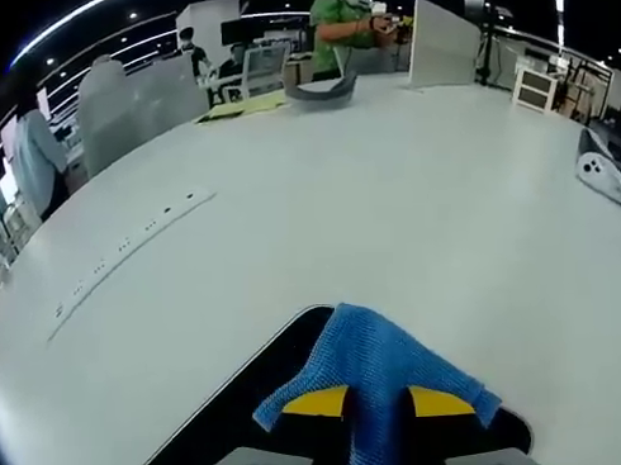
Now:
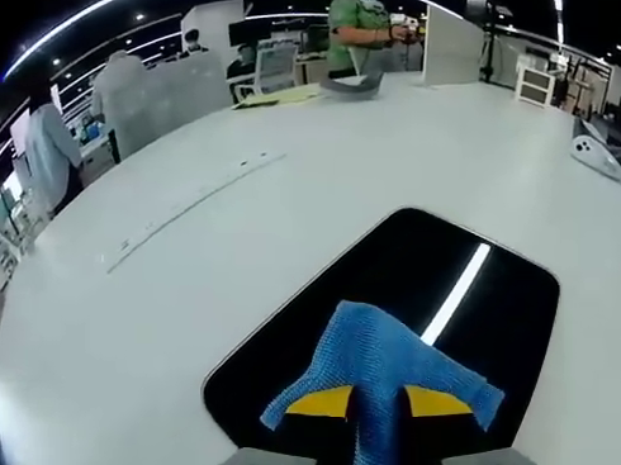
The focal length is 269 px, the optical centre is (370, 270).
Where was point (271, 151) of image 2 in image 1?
[203, 189]
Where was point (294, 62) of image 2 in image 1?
[285, 62]
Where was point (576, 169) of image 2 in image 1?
[582, 193]
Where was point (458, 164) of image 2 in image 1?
[426, 206]
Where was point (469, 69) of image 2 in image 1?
[463, 69]
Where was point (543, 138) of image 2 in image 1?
[544, 154]
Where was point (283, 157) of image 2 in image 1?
[209, 200]
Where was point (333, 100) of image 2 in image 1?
[301, 109]
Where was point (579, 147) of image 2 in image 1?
[587, 167]
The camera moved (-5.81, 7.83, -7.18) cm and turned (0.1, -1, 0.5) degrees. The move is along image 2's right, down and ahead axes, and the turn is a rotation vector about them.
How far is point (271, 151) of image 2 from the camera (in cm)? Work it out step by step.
Match in image 1: (203, 189)
Lens distortion: too large to triangulate
Estimated depth: about 35.4 cm
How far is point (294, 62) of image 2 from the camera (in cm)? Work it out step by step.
Match in image 1: (285, 62)
Lens distortion: too large to triangulate
Estimated depth: about 200.3 cm
